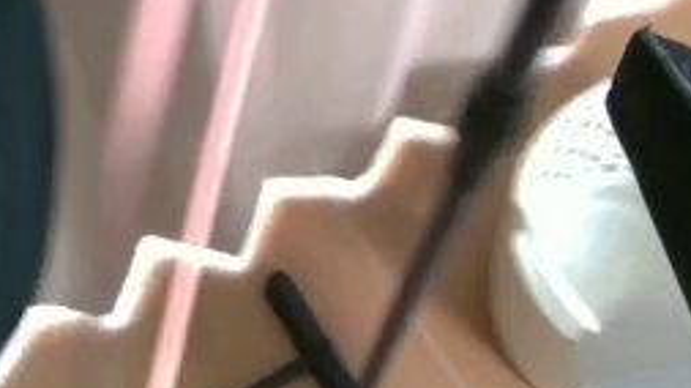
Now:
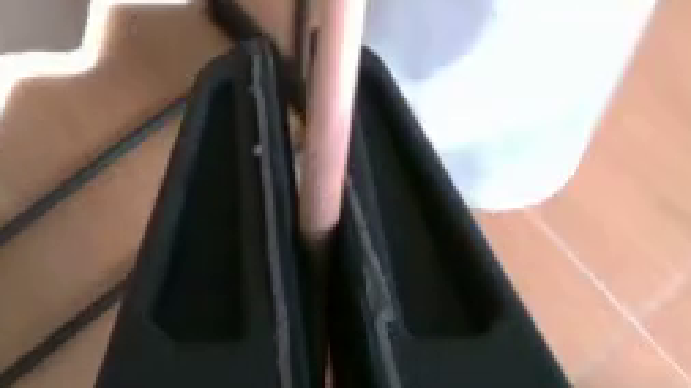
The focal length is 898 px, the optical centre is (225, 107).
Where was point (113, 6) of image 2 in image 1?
[161, 266]
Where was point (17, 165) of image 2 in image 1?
out of view
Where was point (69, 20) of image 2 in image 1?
[110, 287]
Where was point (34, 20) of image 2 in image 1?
[71, 291]
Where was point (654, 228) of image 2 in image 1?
out of view
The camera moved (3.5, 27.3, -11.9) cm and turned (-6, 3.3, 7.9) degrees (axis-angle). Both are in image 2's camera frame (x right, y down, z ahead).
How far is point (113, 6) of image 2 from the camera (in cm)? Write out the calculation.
Same point in image 1: (161, 266)
Lens distortion: small
Without the rotation = (161, 266) rotated by (6, -3.3, -7.9) degrees = (126, 182)
Shift in y = 182 - 6 = 176 px
Pixels from centre = 182 - 107 = 75 px
Depth = (focal length * move down - pixels from centre * move ahead) / shift = (898 * 27.3 - 75 * (-11.9)) / 176 = (24515.4 - (-892.5)) / 176 = 25407.9 / 176 = 144.4 cm
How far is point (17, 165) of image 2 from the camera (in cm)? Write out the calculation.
Same point in image 1: out of view, so can't triangulate
Estimated depth: about 134.2 cm
